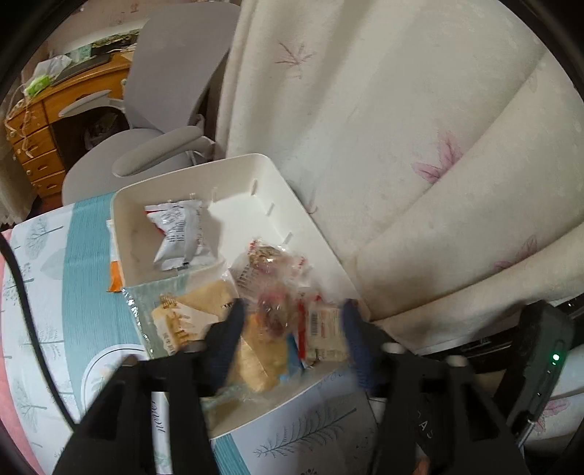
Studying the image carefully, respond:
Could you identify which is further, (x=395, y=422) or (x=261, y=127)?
(x=261, y=127)

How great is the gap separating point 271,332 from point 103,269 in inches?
10.76

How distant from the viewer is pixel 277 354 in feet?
0.698

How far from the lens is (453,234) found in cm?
13.5

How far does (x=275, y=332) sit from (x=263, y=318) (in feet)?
0.063

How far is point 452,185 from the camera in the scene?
0.126m

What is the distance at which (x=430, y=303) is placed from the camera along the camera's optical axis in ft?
0.552

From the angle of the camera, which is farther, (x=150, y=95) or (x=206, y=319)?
(x=150, y=95)

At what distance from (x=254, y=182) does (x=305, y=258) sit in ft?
0.519

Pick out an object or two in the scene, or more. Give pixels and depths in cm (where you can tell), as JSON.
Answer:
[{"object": "worktop", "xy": [88, 256]}, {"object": "silver packet", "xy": [179, 234], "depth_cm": 26.7}, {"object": "white tray", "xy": [234, 172], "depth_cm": 33.5}, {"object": "floral cushion", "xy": [383, 128], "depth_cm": 18.7}, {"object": "pale cracker pack", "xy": [325, 329], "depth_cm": 24.7}]

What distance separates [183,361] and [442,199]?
0.183 m

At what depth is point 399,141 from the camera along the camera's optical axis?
0.560 ft

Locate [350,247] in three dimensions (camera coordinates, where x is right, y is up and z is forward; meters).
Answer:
(0.071, 0.000, 0.265)

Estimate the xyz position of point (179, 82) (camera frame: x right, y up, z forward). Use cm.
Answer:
(-31.0, 46.3, 44.2)

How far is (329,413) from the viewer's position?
25.6 cm

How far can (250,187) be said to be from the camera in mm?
383

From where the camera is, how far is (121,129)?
968mm

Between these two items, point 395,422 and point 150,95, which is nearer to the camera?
point 395,422
